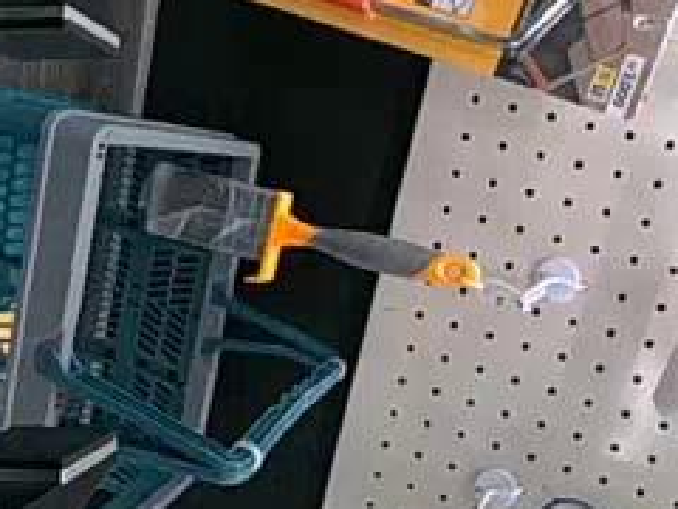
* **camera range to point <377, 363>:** 50.5 cm
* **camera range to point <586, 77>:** 34.2 cm
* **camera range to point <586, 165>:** 43.6 cm
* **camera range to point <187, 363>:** 53.1 cm
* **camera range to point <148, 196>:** 43.9 cm
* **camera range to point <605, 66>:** 34.0 cm
